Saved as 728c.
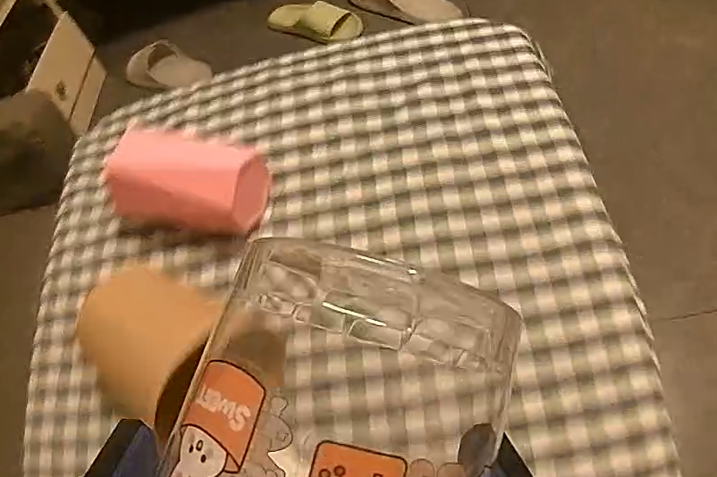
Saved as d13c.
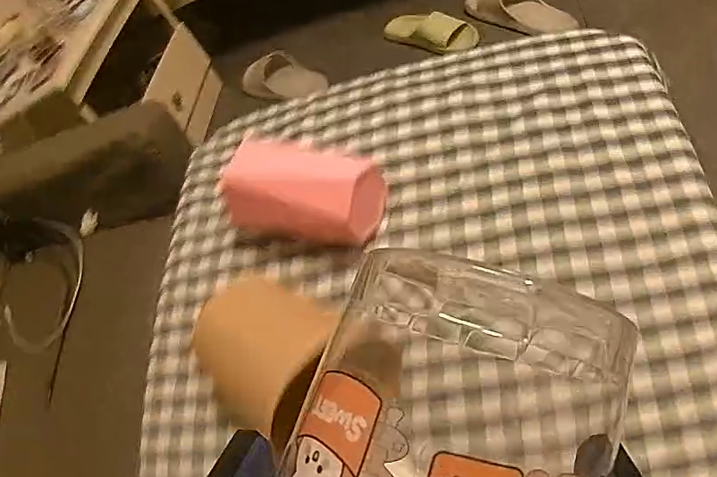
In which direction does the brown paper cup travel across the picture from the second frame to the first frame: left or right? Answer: Left.
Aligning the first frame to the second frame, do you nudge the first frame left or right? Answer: Right.
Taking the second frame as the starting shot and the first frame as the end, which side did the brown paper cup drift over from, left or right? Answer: Right.
